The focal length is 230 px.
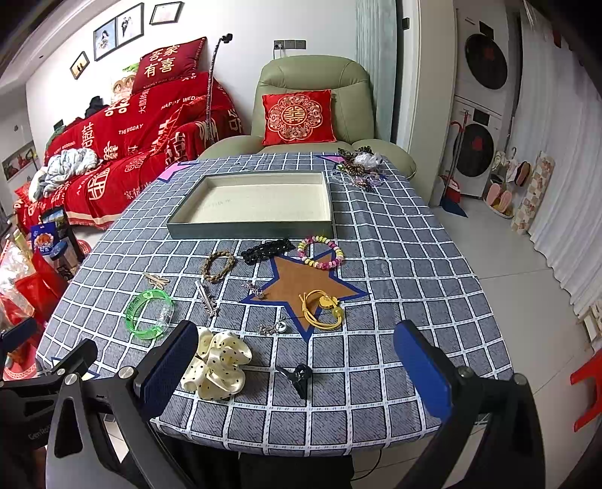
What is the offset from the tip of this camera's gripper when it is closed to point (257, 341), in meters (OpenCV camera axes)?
(-0.043, 0.059, 0.120)

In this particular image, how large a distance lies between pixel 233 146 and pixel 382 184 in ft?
2.587

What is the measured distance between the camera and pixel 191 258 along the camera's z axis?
0.350 m

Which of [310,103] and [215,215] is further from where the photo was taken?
[310,103]

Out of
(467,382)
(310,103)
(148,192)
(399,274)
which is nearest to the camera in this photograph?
(467,382)

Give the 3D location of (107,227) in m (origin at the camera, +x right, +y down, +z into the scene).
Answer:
(-1.390, -0.225, 1.295)

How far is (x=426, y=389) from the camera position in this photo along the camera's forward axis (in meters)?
0.068

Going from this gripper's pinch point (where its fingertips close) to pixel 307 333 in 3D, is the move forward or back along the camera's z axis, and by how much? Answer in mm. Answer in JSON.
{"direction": "forward", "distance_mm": 127}

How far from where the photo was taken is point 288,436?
0.170 m

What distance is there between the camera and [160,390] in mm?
66

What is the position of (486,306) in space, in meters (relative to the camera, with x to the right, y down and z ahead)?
(0.288, 0.074, 0.253)

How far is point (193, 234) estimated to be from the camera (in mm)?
380

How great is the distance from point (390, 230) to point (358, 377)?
0.276m

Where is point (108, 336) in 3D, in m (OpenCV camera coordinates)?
(-0.266, 0.114, 0.237)

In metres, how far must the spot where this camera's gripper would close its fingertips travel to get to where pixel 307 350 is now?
0.129

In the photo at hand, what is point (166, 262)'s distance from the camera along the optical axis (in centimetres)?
34.4

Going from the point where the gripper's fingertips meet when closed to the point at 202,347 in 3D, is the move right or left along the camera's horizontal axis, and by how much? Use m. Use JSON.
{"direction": "left", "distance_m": 0.099}

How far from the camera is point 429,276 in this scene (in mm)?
311

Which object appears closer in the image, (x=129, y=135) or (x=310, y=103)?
(x=310, y=103)

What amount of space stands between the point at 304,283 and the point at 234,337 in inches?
4.93

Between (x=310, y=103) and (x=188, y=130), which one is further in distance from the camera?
(x=310, y=103)

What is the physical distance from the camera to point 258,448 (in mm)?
162

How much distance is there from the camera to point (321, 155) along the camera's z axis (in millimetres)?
689

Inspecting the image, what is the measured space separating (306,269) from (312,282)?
0.082 ft

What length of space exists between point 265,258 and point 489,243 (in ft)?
5.595

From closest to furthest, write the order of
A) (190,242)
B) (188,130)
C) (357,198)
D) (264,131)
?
1. (190,242)
2. (357,198)
3. (188,130)
4. (264,131)

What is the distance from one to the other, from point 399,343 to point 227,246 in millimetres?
322
